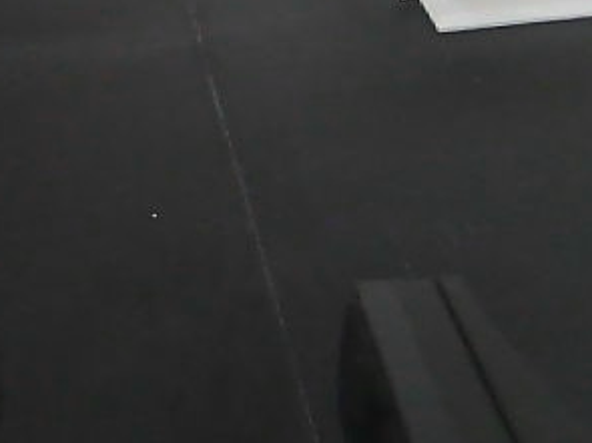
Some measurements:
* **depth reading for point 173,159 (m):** 0.548
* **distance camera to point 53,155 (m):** 0.546
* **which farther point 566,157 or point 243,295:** point 566,157
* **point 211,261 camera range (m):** 0.497
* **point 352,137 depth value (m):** 0.567
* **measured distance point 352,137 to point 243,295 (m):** 0.131
